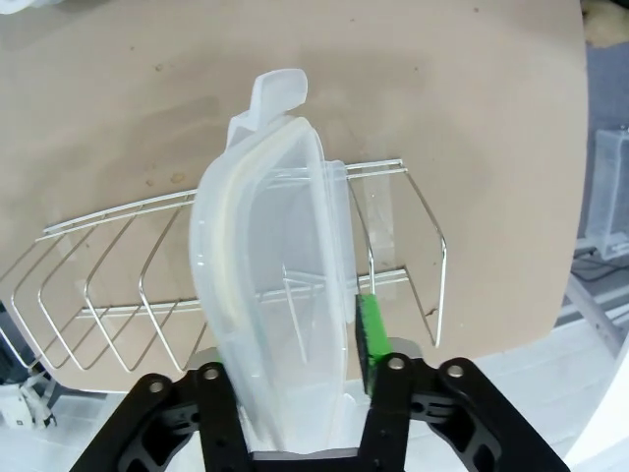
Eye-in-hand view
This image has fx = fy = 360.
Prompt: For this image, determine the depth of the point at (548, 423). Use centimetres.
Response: 102.3 centimetres

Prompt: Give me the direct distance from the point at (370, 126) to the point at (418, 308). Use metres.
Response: 0.136 metres

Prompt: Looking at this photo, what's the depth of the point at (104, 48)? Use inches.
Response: 7.6 inches

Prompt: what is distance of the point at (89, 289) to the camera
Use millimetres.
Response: 274 millimetres

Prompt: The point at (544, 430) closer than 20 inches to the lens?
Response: No

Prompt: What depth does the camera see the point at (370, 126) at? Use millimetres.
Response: 208 millimetres

